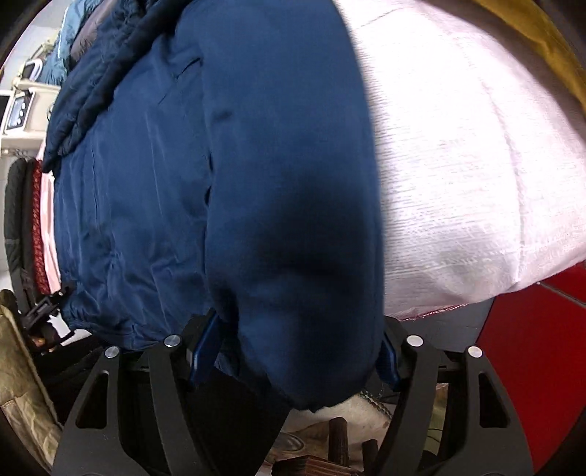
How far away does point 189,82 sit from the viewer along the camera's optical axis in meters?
0.121

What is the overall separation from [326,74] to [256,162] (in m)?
0.051

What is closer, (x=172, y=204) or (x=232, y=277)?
(x=232, y=277)

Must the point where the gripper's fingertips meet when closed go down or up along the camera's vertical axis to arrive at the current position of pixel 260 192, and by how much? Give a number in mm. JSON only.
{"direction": "up", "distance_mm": 55}

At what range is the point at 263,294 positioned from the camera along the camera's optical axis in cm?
9.1

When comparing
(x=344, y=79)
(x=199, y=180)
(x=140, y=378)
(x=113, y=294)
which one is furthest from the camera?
(x=113, y=294)

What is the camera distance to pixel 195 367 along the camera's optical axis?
6.3 cm

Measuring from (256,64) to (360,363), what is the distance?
0.143m

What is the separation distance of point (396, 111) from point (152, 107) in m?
0.180

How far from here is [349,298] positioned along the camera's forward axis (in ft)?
0.268

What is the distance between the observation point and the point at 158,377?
4.9 cm

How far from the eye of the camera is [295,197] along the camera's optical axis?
8.5 centimetres

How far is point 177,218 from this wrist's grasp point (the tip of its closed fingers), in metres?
0.095

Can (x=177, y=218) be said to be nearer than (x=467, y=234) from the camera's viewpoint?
No

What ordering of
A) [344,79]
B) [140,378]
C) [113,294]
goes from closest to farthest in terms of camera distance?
[140,378], [344,79], [113,294]

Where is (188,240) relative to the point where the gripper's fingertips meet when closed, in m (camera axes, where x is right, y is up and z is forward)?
(-0.072, 0.034, 0.013)

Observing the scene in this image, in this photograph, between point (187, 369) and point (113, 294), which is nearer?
point (187, 369)

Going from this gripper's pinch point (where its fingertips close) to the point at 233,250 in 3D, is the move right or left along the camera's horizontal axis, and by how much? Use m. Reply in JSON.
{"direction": "left", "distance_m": 0.026}

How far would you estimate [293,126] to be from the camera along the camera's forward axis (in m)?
0.084

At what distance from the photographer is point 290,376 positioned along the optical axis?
8.4cm

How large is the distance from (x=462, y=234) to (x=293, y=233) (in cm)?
9.2

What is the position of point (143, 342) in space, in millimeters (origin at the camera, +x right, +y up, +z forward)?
(-149, -105, 170)

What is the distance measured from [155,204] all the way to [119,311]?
0.146 metres

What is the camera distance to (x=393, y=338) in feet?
0.239

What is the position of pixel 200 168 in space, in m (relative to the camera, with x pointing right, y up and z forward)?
(-0.058, 0.043, 0.128)

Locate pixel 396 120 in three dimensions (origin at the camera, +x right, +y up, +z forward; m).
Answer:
(0.055, 0.063, 0.099)

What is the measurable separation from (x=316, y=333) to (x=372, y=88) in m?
0.128
